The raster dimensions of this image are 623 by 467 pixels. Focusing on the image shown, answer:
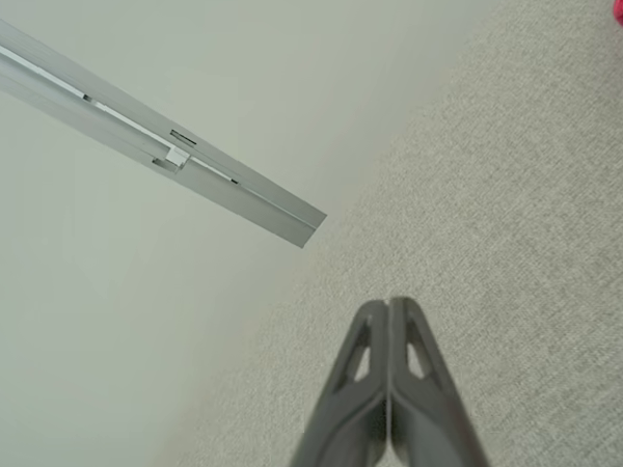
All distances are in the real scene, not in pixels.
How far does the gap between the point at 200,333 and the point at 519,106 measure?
2.497ft

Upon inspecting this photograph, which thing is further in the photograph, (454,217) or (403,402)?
(454,217)

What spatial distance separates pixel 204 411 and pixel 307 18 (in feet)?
1.59

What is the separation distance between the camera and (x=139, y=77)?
0.70 metres

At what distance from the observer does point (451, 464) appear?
62 mm

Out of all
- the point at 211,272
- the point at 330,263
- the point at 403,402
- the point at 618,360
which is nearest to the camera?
the point at 403,402

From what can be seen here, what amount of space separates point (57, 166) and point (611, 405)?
761 millimetres

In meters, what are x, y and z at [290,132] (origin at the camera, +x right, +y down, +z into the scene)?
(-0.028, -0.140, 0.741)

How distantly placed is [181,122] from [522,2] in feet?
1.65

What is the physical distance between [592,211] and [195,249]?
0.70 meters

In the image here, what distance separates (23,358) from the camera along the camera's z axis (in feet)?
3.03

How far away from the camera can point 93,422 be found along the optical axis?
1020mm

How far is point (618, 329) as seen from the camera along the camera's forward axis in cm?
15.5

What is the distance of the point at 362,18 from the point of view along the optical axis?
669mm

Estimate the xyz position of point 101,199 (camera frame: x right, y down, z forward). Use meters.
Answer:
(-0.301, -0.046, 0.780)

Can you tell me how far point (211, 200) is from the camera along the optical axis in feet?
2.59

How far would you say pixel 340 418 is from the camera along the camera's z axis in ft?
0.24

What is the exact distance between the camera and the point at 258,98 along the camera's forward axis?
0.71 metres

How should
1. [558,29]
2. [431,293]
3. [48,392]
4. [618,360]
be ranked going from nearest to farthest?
1. [618,360]
2. [431,293]
3. [558,29]
4. [48,392]

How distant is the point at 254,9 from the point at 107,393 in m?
0.73

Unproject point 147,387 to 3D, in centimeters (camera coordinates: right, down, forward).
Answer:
(-30.6, 29.2, 98.1)

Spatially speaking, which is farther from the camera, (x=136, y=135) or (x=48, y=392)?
(x=48, y=392)

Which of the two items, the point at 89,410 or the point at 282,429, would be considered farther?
the point at 89,410
